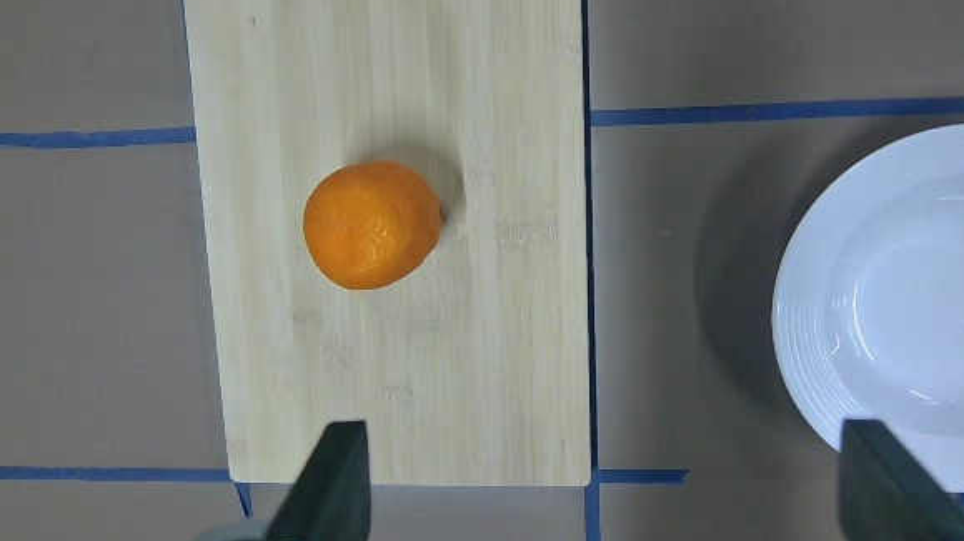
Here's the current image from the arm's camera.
Would cropping away the left half of the photo leave the part of the plate at (919, 300) in it?
(1) no
(2) yes
(2) yes
If you stood in front of the camera looking at it, would the plate at (919, 300) be on your left?
(1) yes
(2) no
(1) yes
